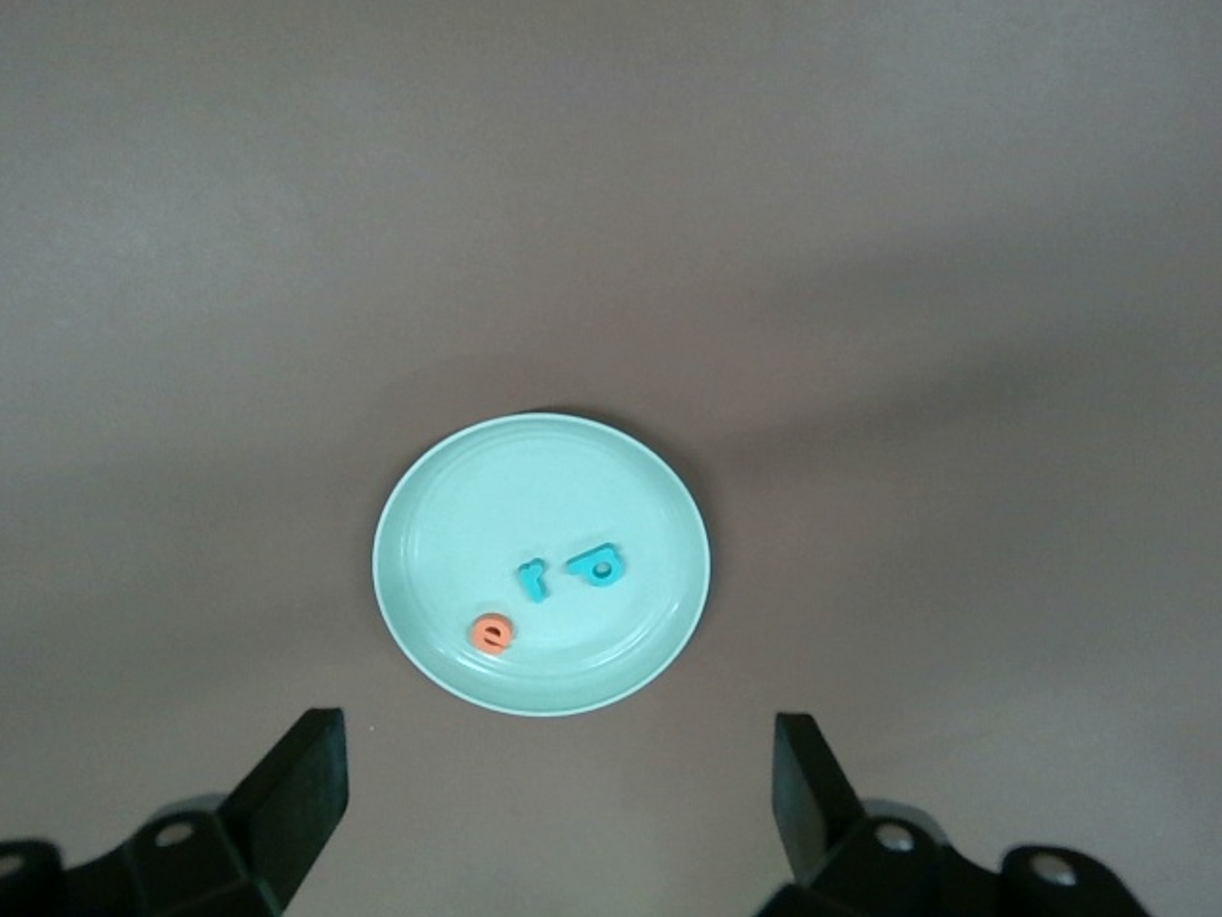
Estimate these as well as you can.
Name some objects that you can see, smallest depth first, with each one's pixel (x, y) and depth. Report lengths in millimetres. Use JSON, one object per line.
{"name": "turquoise plate", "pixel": [533, 564], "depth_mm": 450}
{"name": "blue plastic letter", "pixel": [529, 574], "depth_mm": 451}
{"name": "blue plastic letter", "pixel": [602, 566], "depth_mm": 460}

